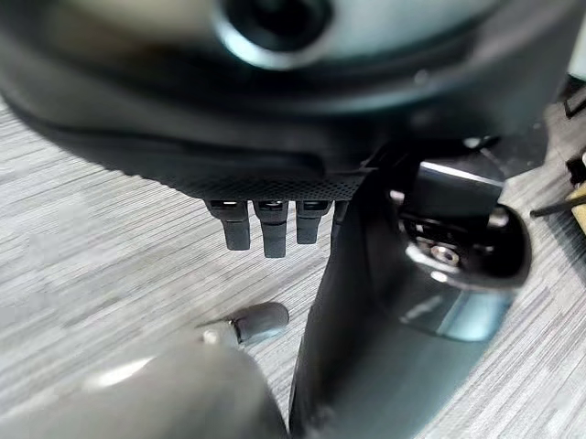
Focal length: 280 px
Euclidean the surface at (341, 362)–the surface at (189, 294) - 20.2 inches
the surface at (535, 137) depth estimate - 2.4 inches
farther of the surface at (17, 141) and the surface at (452, 423) - the surface at (452, 423)
